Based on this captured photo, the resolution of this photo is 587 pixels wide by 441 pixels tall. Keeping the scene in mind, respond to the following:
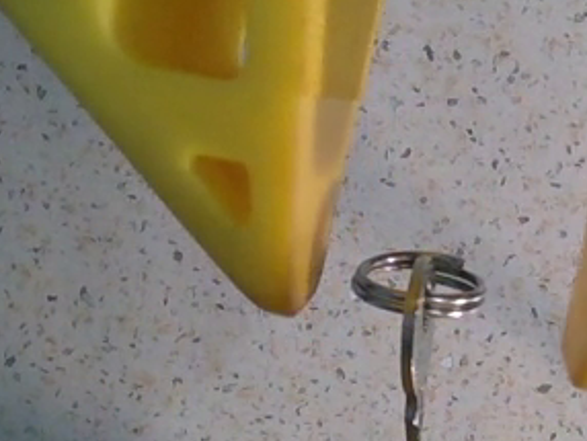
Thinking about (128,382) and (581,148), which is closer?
(581,148)

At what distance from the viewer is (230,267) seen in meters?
0.072

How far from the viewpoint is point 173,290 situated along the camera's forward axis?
0.289 metres

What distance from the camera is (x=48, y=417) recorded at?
1.001 ft

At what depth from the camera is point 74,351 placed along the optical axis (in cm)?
29.9

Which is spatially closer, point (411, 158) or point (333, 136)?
point (333, 136)

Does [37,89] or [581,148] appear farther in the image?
[37,89]

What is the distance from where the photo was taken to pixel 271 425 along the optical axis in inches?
11.55

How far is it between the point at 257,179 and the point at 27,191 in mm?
241

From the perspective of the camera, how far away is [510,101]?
260 millimetres

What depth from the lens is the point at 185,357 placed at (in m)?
0.293

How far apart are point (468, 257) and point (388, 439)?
7.4 centimetres

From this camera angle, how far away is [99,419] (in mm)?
302

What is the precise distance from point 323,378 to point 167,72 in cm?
23.6

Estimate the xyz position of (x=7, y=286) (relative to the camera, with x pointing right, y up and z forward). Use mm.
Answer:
(-100, -24, 297)

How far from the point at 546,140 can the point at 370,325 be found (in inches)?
3.48

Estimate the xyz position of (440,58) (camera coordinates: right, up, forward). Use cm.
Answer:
(4.9, 5.3, 26.1)

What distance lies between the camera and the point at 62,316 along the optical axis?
0.297 meters

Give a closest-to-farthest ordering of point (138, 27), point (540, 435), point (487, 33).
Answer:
point (138, 27) < point (487, 33) < point (540, 435)

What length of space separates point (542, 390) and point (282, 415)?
0.095 metres

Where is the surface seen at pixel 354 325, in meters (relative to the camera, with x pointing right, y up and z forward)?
(0.022, -0.037, 0.282)

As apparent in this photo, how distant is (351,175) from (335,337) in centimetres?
5.8

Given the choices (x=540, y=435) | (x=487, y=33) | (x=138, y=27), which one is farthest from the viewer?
(x=540, y=435)
